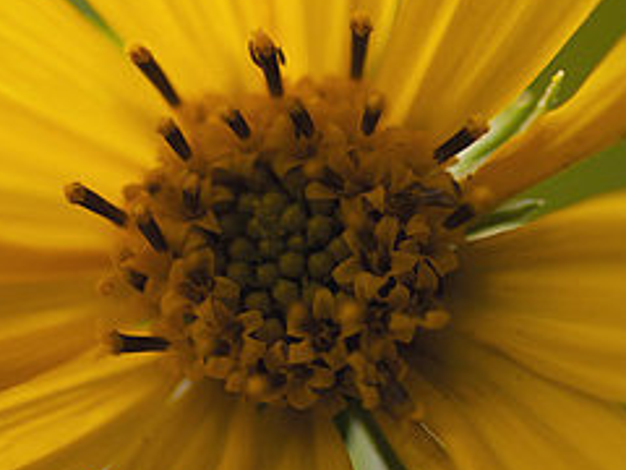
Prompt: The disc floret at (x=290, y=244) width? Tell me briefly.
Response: The disc floret at (x=290, y=244): about 1.3 centimeters.

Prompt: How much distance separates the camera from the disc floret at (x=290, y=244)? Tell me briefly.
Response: Around 9.5 centimeters.

